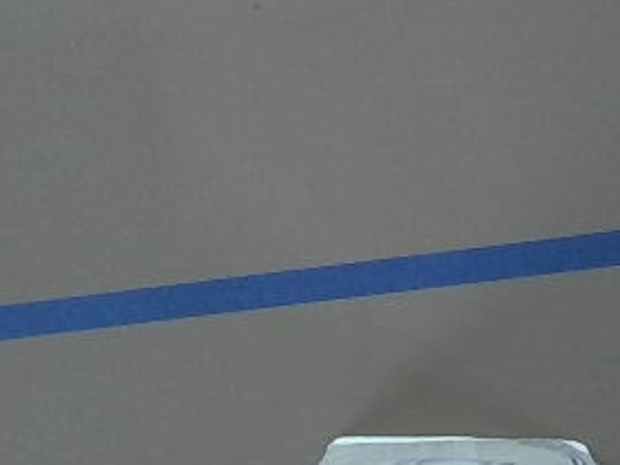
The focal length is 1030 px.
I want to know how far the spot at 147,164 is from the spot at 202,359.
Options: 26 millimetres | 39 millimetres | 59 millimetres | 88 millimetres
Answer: 59 millimetres
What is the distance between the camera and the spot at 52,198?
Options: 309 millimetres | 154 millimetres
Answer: 309 millimetres
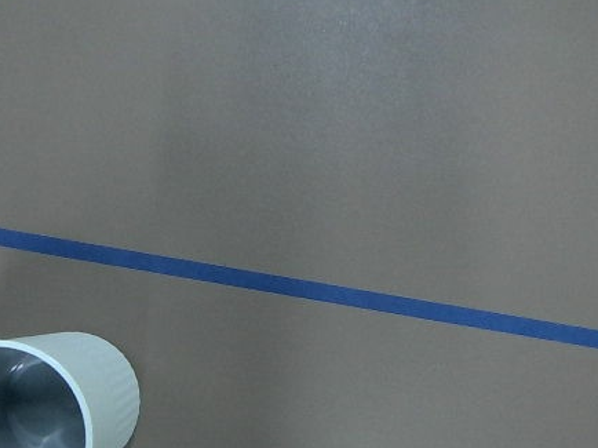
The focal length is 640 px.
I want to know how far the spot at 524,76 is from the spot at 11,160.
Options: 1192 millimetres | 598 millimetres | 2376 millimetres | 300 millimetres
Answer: 300 millimetres
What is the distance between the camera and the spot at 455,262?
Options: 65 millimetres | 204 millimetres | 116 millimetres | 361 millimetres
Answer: 361 millimetres
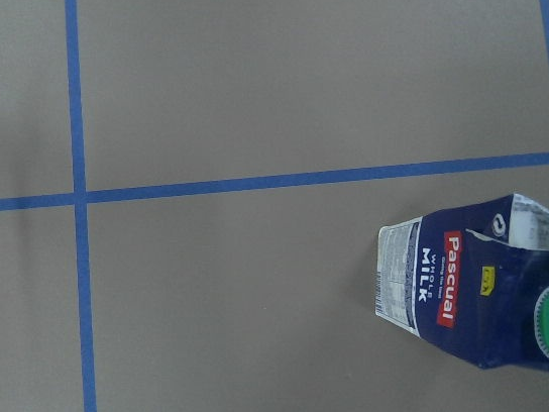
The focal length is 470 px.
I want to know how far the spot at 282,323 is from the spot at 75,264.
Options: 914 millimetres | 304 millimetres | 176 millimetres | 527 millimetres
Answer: 176 millimetres
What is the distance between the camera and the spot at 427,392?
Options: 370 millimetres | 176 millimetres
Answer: 370 millimetres
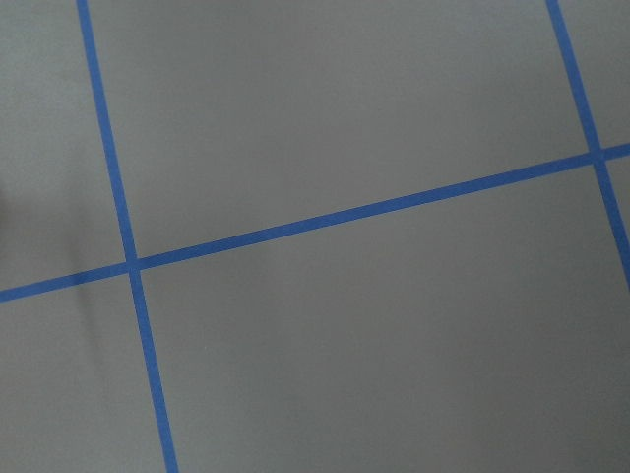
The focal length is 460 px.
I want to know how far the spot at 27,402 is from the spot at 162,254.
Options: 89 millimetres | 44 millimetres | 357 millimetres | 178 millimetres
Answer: 178 millimetres
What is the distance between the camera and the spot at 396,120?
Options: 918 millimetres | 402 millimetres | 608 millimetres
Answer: 402 millimetres
